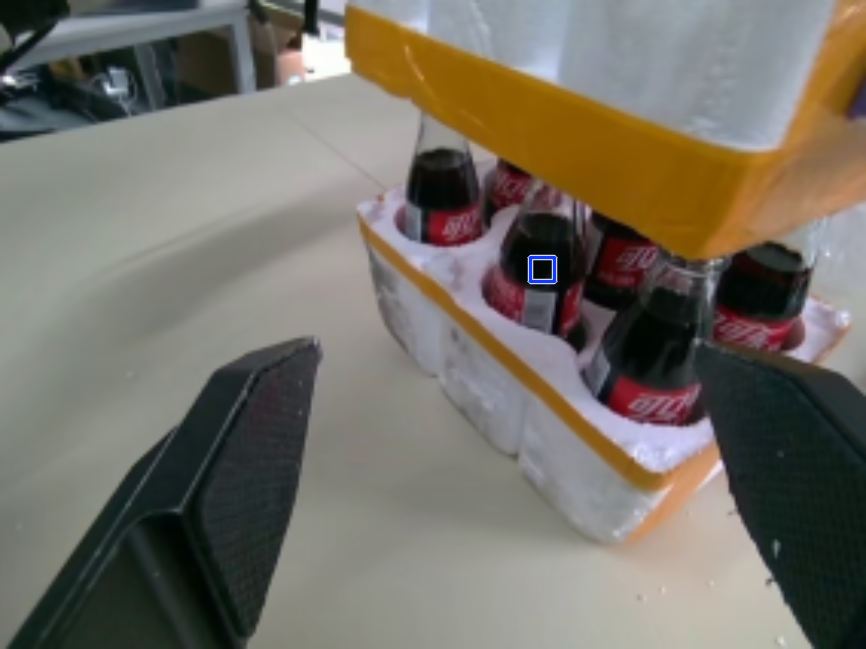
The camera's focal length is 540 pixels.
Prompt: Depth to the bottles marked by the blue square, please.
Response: Roughly 26.6 cm.

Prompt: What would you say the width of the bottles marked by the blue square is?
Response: Roughly 4.4 cm.

